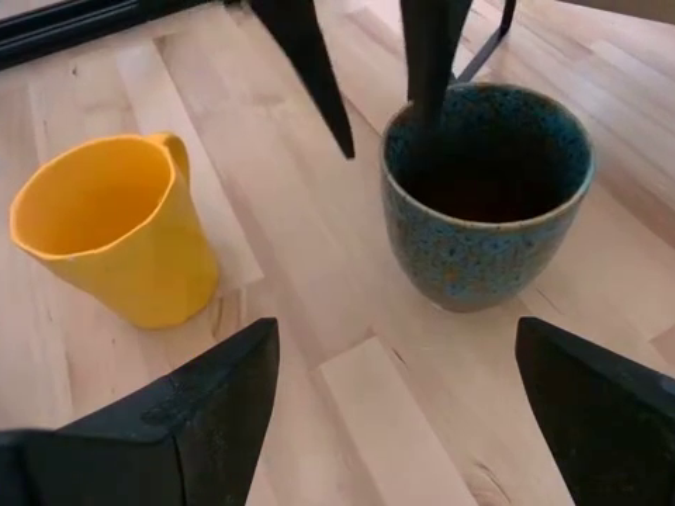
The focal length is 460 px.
How far apart sideways are the gripper tips and the dark speckled teal mug at 487,193, and in what direction? In millimetres, please. -> 68 to the right
How far from the camera would you say the dark speckled teal mug at 487,193 is? In millimetres, please. Number only. -> 285
